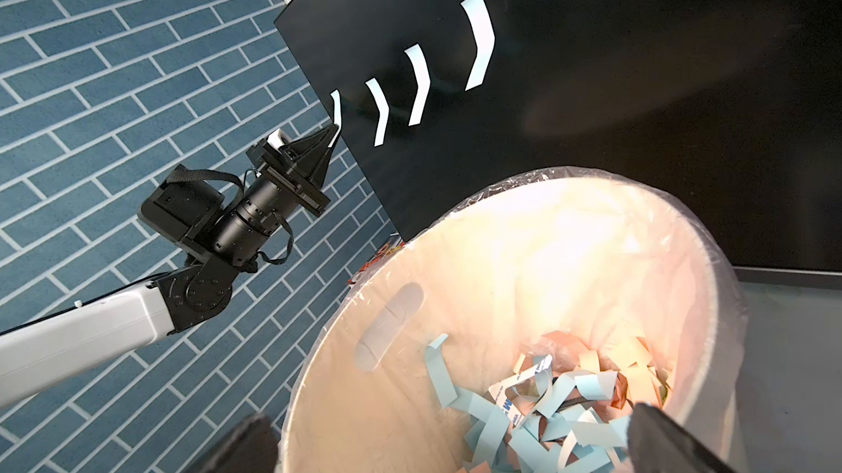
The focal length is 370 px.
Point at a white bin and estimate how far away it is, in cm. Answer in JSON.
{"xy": [570, 249], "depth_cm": 32.5}
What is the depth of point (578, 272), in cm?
33.3
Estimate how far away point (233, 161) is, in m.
0.763
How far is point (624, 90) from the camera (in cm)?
27.1
